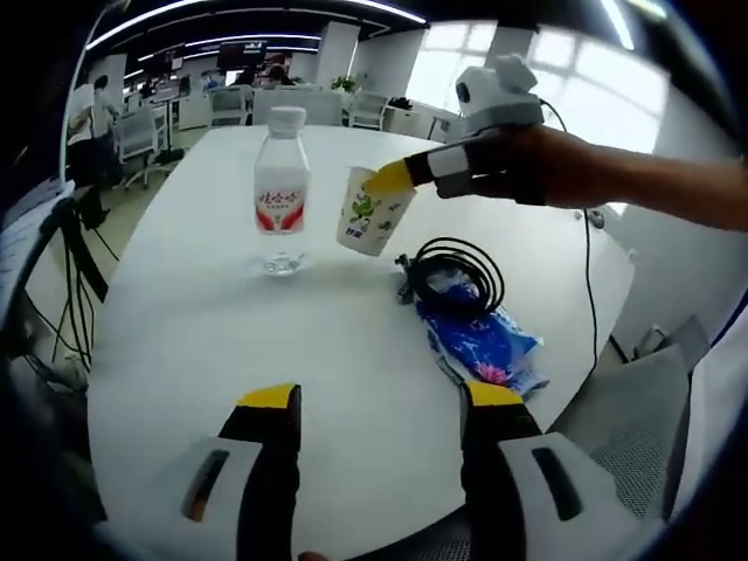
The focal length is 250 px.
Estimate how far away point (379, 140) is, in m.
0.861
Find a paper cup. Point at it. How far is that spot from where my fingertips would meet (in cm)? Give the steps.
Where the fingertips would meet: pixel (376, 374), depth ~ 12.4 cm
Paper cup: pixel (369, 219), depth ~ 23.6 cm
Ahead = object depth - fingertip depth = 23.6 - 12.4 = 11.2 cm
Right of the fingertips ~ -0.9 cm
Down from the fingertips ~ -10.9 cm
Total distance = sqrt(ahead**2 + right**2 + down**2) = sqrt(11.2**2 + (-0.9)**2 + (-10.9)**2) = 15.7 cm
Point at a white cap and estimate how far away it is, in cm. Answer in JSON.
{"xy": [286, 119], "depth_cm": 15.6}
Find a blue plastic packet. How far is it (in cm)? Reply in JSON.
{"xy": [492, 350], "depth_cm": 23.0}
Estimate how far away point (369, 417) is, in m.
0.176
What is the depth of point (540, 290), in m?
0.374
